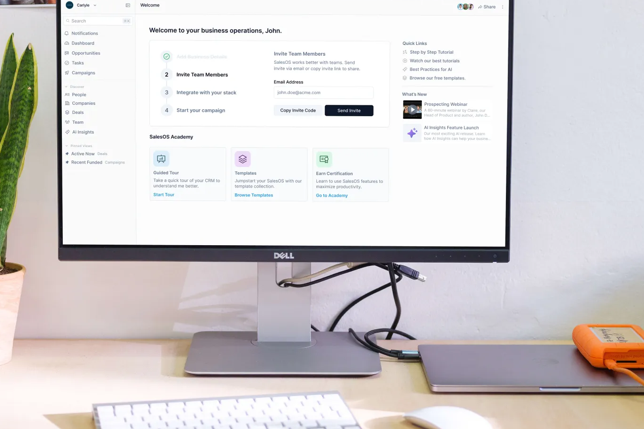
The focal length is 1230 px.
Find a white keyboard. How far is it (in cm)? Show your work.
Pixel: (223, 419)
Edges: (97, 426), (352, 415)
Apparent size = sqrt((352 - 97)^2 + (426 - 415)^2) = 255 px
Actual size: about 26.6 cm
Depth = focal length * actual size / apparent size = 1230 * 26.6 / 255 = 128.3 cm
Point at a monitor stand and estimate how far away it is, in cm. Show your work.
Pixel: (282, 339)
Edges: (192, 342), (375, 352)
Apparent size = sqrt((375 - 192)^2 + (352 - 342)^2) = 183 px
Actual size: about 22.3 cm
Depth = focal length * actual size / apparent size = 1230 * 22.3 / 183 = 149.9 cm
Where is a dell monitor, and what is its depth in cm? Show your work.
Pixel: (282, 145)
Edges: (59, 142), (509, 145)
Apparent size = sqrt((509 - 59)^2 + (145 - 142)^2) = 450 px
Actual size: about 53.1 cm
Depth = focal length * actual size / apparent size = 1230 * 53.1 / 450 = 145.1 cm
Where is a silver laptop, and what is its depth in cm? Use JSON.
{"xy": [530, 371], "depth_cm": 141.8}
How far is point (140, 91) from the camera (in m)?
1.445
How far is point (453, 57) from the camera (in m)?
1.442
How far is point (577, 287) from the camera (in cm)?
160.3
